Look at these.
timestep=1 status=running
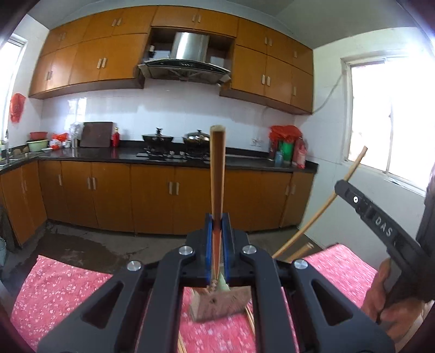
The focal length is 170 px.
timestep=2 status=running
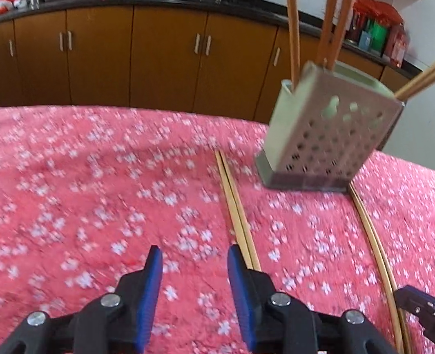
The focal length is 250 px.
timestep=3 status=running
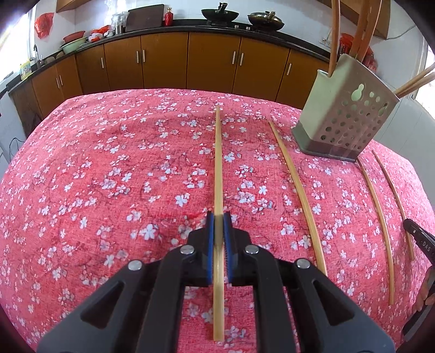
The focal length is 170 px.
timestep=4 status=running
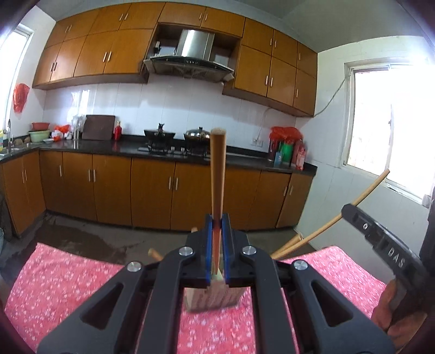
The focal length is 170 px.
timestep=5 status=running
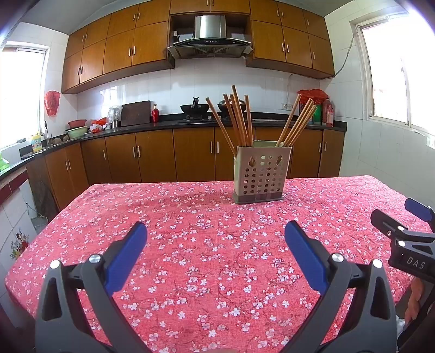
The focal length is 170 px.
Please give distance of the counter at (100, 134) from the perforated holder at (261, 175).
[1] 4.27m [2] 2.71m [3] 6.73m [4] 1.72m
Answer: 4
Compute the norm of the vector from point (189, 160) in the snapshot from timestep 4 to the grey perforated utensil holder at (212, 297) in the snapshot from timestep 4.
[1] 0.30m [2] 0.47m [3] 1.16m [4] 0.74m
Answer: 3
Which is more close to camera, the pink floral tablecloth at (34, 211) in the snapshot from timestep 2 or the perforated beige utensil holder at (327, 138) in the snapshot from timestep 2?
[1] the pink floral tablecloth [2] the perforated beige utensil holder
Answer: 1
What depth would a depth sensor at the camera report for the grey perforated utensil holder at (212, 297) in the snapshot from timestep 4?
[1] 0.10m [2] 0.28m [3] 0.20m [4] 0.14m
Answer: 2
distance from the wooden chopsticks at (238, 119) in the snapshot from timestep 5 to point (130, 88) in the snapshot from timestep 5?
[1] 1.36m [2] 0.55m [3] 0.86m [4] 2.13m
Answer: 4
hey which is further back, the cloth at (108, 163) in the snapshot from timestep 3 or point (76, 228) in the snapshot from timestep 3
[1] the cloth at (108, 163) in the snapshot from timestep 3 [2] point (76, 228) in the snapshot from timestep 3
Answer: 1
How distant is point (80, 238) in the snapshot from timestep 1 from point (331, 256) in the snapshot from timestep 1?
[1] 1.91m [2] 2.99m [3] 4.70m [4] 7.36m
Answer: 1
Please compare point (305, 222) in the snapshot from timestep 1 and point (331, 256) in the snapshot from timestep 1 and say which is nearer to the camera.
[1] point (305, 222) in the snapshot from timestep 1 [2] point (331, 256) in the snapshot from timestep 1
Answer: 2
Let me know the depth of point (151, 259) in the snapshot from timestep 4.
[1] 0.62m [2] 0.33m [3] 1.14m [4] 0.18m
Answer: 3
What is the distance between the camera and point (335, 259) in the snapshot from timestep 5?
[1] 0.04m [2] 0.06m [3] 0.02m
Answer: 2
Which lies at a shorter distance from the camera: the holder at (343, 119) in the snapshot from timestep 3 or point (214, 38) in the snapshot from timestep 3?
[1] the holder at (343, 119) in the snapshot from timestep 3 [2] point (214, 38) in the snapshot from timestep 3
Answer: 1
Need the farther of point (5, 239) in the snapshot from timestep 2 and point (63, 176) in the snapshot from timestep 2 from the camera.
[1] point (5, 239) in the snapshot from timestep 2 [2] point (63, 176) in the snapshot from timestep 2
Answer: 2
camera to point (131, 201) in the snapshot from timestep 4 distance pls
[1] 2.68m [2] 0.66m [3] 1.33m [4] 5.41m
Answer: 3
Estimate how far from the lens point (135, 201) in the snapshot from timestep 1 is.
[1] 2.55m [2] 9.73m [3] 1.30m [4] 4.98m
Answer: 3
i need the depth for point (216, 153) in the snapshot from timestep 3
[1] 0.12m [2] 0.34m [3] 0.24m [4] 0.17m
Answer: 4
